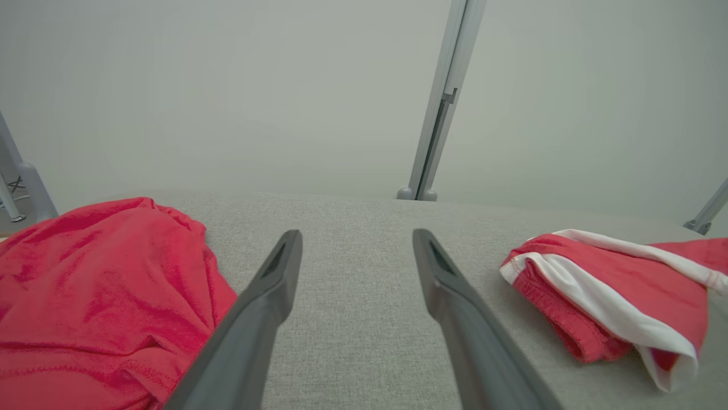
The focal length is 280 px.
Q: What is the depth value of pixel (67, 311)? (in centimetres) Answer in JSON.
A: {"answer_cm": 16.2}
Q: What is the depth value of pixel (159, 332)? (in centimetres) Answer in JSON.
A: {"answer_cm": 16.5}
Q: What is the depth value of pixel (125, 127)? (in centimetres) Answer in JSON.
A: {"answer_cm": 61.0}
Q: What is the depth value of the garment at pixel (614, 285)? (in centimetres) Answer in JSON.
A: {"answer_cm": 20.9}
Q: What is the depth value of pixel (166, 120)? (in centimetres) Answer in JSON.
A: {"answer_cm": 61.3}
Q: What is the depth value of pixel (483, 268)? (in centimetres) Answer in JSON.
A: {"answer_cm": 29.4}
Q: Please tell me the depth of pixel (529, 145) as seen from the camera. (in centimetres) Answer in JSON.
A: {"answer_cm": 73.2}
